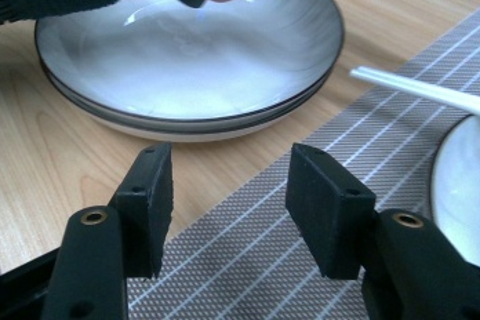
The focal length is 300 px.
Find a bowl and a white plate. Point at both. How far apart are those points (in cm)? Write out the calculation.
Bowl: pixel (184, 75), depth ≈ 19.1 cm
White plate: pixel (462, 178), depth ≈ 14.0 cm
Offset in the image plane ≈ 14.7 cm
Depth offset = 19.1 - 14.0 = 5.1 cm
Total distance = sqrt(offset in the image plane^2 + depth offset^2) = sqrt(14.7^2 + 5.1^2) = 15.6 cm
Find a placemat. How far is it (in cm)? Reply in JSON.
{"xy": [240, 272], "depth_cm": 12.9}
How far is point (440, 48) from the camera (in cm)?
22.3
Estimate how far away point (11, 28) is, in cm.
23.5
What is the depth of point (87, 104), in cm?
13.8
